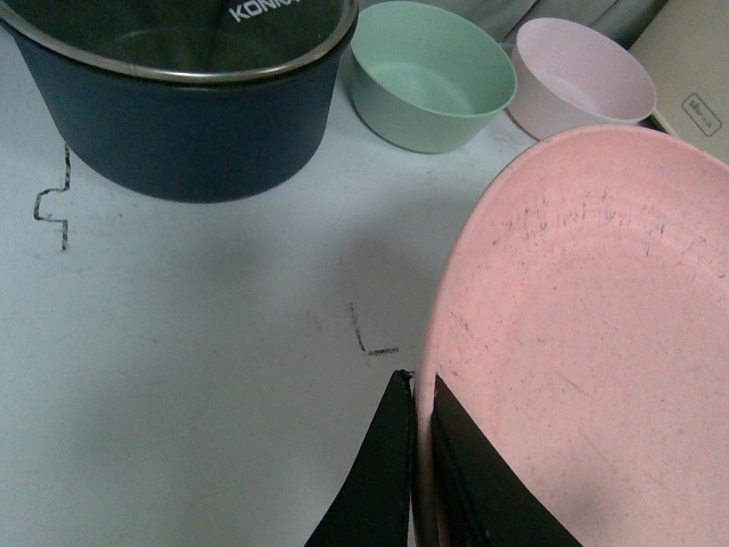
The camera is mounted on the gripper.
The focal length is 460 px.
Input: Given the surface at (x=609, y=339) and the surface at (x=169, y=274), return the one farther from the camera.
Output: The surface at (x=169, y=274).
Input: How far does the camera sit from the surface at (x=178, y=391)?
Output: 19.9 cm.
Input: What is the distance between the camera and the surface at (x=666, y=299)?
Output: 16.5 cm.
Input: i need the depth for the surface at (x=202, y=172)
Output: 22.7 cm.
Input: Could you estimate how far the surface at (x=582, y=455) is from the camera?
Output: 12.7 cm.
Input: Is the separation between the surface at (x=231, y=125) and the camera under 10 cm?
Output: No.
